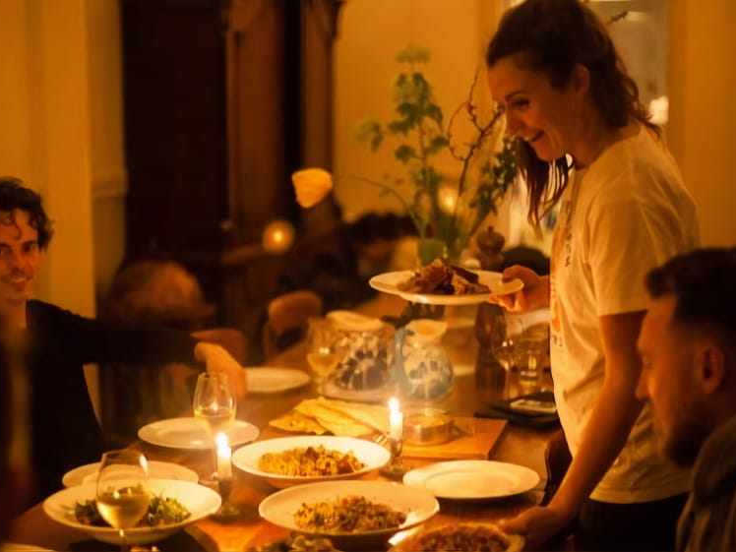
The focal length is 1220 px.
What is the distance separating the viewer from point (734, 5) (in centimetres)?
506

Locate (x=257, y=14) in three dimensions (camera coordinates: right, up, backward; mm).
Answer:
(-438, 1035, -4830)

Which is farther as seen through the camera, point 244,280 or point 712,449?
point 244,280

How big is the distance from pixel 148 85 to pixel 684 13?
7.28 feet

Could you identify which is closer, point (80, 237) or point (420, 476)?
point (420, 476)

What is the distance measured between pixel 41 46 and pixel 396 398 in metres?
2.02

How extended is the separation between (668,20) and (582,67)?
134 inches

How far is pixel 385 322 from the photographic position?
11.1ft

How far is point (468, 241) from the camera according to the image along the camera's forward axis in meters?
3.17

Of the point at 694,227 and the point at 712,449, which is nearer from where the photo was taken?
the point at 712,449

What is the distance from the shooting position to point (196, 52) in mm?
4500

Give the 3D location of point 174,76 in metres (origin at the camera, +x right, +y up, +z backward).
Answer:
(-0.72, 0.74, -4.52)

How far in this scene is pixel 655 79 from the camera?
18.1 feet

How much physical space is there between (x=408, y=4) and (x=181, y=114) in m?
2.00

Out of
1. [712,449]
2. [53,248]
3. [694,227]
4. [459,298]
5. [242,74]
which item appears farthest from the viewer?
[242,74]

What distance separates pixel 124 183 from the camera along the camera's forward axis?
4723 millimetres

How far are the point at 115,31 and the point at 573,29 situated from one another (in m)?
3.03

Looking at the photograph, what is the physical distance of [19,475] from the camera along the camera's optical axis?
0.97m

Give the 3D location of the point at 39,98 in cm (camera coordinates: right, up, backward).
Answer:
(-101, 54, -373)

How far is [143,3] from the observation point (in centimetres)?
453

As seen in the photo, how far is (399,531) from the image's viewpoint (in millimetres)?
1878

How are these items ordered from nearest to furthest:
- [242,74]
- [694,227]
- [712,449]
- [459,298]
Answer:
[712,449] < [694,227] < [459,298] < [242,74]

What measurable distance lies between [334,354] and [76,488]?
833 millimetres
